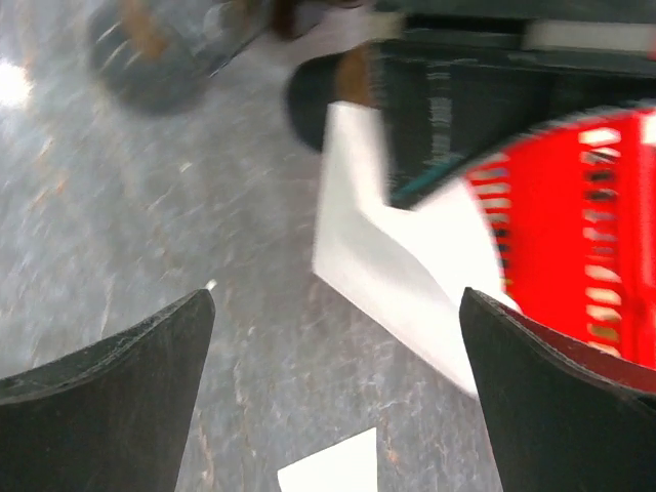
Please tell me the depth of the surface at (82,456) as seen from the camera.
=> 7.5 cm.
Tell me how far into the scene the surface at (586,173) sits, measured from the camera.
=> 35.0 cm.
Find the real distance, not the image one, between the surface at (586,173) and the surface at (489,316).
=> 29.5 cm.
